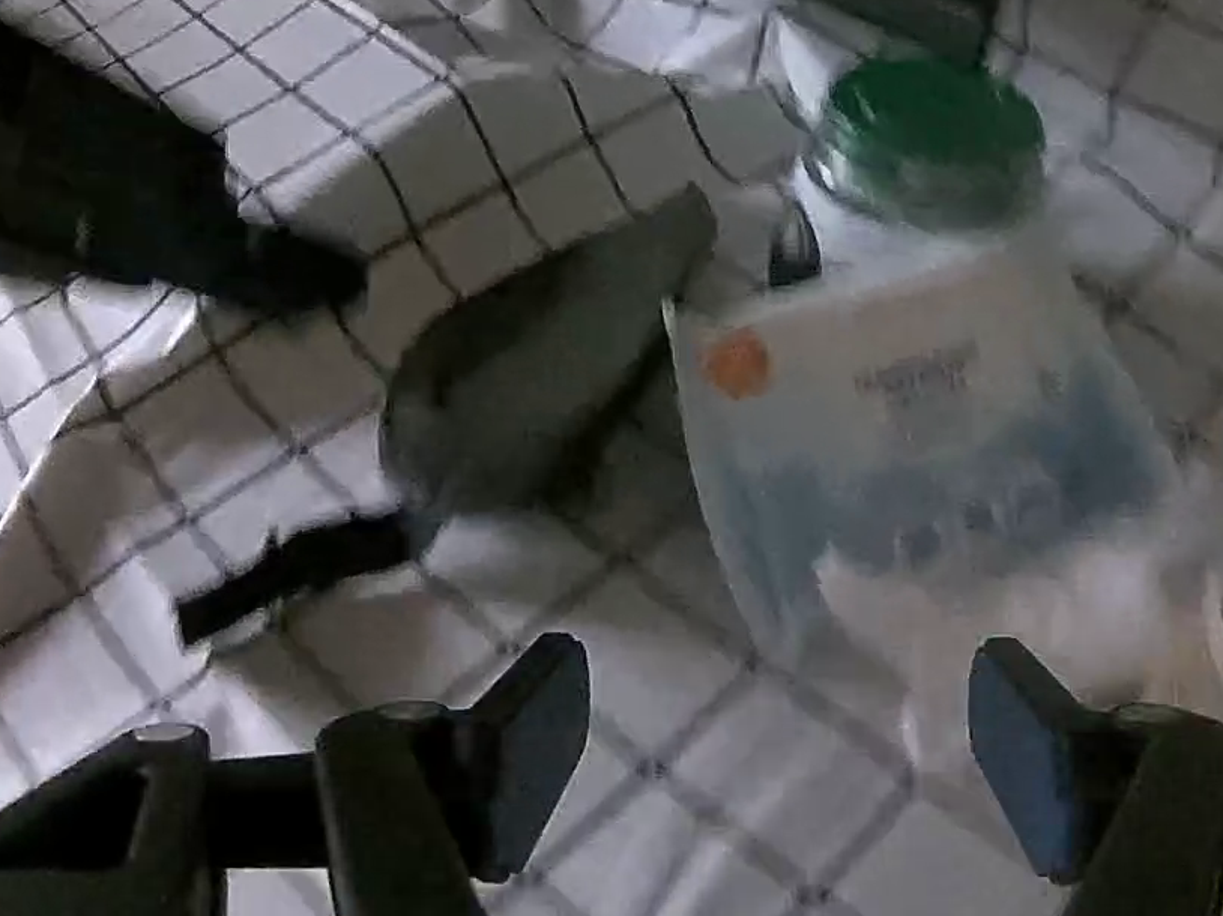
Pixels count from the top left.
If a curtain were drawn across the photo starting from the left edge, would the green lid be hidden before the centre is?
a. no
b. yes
a. no
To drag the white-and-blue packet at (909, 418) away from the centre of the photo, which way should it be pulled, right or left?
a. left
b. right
b. right
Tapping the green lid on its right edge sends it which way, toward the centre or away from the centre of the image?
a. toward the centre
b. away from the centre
a. toward the centre
